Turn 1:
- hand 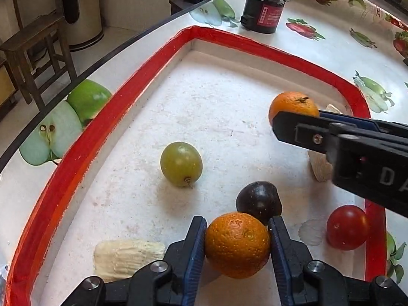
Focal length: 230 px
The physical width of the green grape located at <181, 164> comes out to 2.7 centimeters.
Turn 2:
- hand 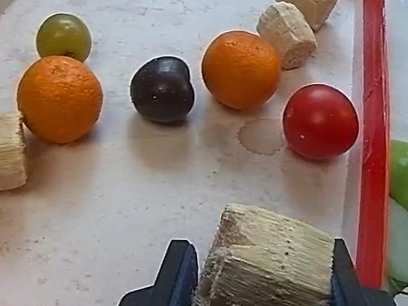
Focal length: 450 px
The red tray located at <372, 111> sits 19.8 centimeters from the camera.
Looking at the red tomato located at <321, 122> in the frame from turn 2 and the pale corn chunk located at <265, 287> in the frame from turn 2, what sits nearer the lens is the pale corn chunk.
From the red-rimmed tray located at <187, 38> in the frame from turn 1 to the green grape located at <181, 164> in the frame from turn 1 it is 15.9 centimeters.
